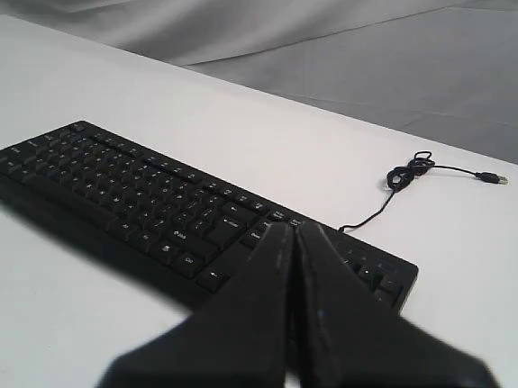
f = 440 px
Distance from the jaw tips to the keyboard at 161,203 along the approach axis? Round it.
~0.28 metres
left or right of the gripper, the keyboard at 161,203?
left
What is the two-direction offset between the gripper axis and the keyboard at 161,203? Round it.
left by 0.12 metres / down by 0.12 metres
